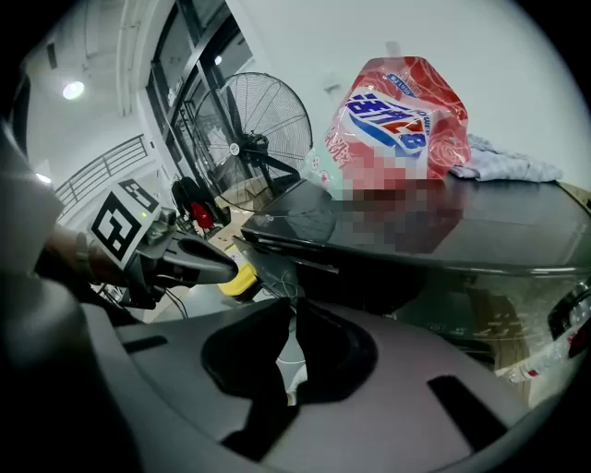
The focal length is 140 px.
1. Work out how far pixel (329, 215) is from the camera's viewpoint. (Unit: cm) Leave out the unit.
16.3
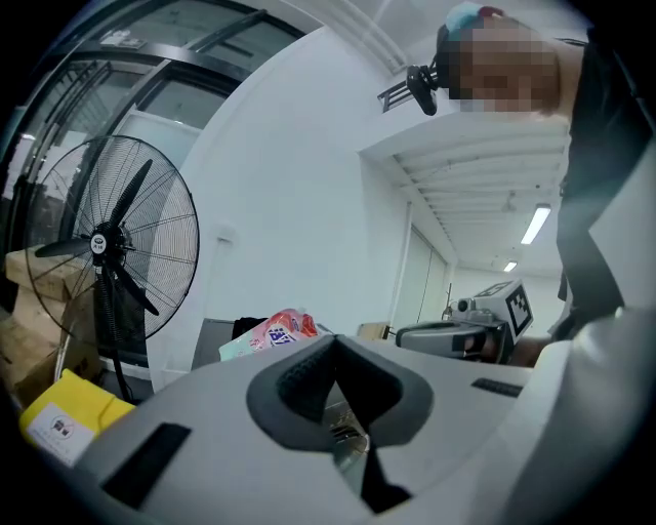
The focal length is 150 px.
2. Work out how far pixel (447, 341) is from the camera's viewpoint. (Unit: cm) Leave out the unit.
13.6
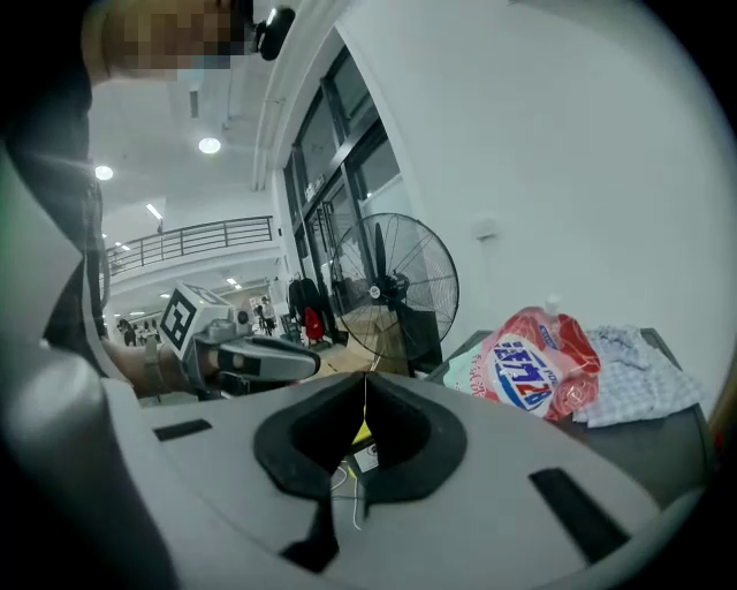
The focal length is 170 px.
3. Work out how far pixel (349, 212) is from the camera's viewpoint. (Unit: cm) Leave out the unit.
214.7
